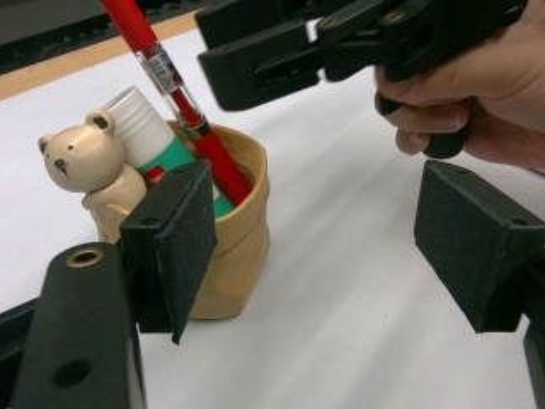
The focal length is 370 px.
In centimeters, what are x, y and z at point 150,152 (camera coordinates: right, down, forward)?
(-5.1, -2.2, 15.9)

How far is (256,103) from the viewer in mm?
140

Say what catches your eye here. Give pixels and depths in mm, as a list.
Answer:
- cup (232,247): 155 mm
- green-and-white glue stick (145,130): 156 mm

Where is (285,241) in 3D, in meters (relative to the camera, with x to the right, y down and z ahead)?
(0.008, 0.023, 0.229)

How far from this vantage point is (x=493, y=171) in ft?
0.889

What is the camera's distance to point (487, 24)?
5.16 inches

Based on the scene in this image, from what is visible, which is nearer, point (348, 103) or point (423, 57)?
point (423, 57)

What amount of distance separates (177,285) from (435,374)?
0.146 meters

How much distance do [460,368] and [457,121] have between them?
12.0 cm

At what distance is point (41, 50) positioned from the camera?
1.834 m

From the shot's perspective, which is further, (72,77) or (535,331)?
(72,77)

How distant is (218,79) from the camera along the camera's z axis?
5.30 inches

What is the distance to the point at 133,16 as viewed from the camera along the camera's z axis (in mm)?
149

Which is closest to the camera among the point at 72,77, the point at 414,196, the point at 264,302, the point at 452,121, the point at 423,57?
the point at 423,57

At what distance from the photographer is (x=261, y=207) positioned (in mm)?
163

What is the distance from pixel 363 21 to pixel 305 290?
0.136 metres

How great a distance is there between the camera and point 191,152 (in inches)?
7.11

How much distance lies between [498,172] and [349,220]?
0.128 metres
